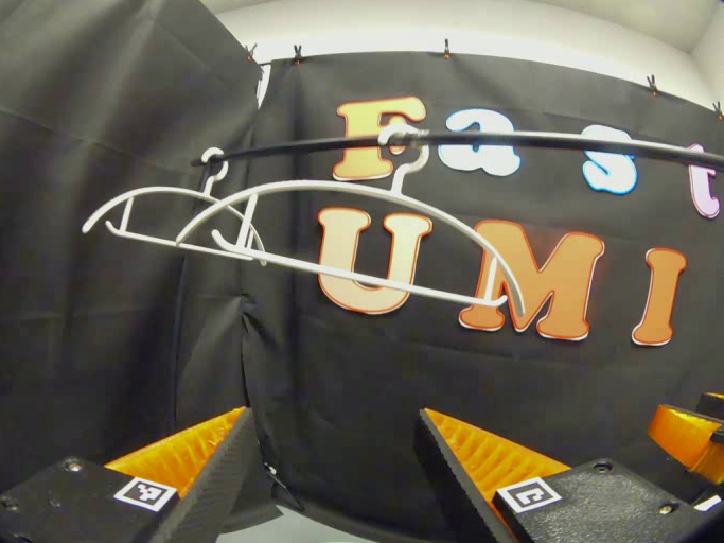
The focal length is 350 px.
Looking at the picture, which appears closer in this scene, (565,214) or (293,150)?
(293,150)

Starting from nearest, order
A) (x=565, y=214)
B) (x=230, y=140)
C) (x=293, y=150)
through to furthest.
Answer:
(x=293, y=150) → (x=565, y=214) → (x=230, y=140)

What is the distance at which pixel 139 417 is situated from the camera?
2.145ft

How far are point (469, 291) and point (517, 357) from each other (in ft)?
0.825

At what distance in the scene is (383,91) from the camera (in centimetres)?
93.2

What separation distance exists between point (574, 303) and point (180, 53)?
1.316 metres

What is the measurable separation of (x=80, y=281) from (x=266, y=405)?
738 millimetres

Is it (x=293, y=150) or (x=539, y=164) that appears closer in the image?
(x=293, y=150)

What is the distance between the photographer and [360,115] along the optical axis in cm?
94.0

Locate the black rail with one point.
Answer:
(512,139)

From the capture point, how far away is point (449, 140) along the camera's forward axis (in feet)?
1.048

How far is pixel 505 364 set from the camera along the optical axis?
32.82 inches

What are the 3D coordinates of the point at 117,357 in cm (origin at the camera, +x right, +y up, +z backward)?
(-56.0, -23.7, -61.2)

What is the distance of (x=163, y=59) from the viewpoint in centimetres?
61.2

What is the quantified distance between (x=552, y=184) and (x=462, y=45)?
2.200ft

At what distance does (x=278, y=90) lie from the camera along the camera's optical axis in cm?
104.3

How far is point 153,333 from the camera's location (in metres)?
0.736

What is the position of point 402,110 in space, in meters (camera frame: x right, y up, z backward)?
(0.128, 0.542, -0.905)
